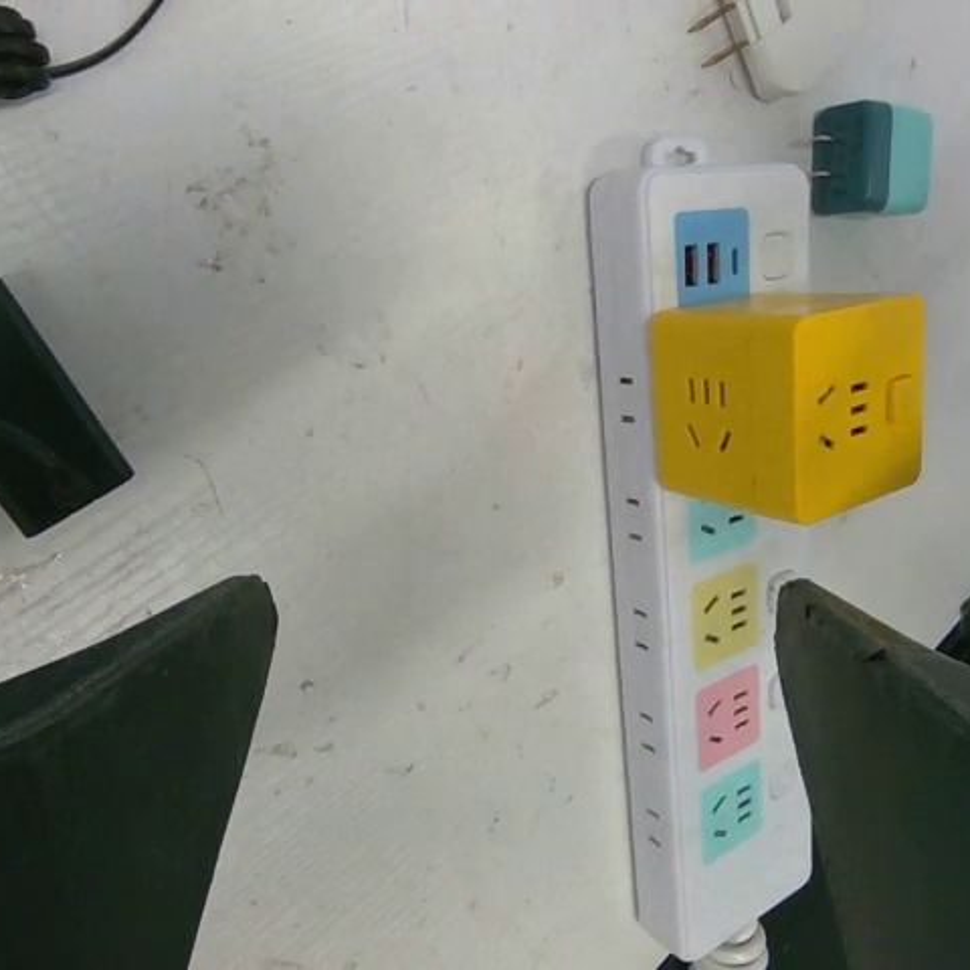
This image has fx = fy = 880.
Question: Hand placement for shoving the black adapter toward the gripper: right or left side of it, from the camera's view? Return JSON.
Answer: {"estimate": "left"}

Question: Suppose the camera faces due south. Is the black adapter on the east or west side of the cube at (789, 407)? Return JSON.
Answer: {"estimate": "east"}

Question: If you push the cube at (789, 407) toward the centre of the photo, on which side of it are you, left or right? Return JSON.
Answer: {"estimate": "right"}

